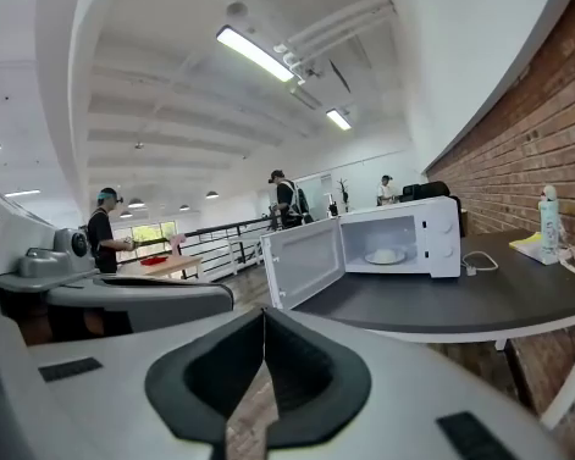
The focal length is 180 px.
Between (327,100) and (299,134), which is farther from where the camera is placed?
(299,134)

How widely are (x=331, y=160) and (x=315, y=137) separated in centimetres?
89.2

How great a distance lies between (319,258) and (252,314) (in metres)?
0.600

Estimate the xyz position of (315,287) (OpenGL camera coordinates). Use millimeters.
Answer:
(101, -204, -648)

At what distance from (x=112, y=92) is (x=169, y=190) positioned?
12.289 ft

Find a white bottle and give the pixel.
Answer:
(548, 222)

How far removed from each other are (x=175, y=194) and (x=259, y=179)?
2.786 metres

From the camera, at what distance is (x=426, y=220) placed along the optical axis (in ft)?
1.818

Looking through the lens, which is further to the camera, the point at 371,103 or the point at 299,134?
the point at 299,134

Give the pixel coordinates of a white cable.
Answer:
(479, 262)

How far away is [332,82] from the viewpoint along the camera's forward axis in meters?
2.309

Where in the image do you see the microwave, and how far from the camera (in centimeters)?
(401,237), 65.2 centimeters

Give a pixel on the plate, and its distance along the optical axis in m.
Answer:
[385, 258], 0.685 m

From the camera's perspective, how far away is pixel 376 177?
15.292 ft

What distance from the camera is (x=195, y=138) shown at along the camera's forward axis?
3977 millimetres

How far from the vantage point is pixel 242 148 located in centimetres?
513.0

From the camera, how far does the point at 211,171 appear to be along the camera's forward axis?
5.534 m

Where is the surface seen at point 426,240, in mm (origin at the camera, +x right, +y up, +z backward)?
(479, -43, -567)

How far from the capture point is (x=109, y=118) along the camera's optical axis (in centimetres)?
207.4

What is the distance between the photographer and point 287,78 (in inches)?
81.76

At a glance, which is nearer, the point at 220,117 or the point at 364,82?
the point at 364,82
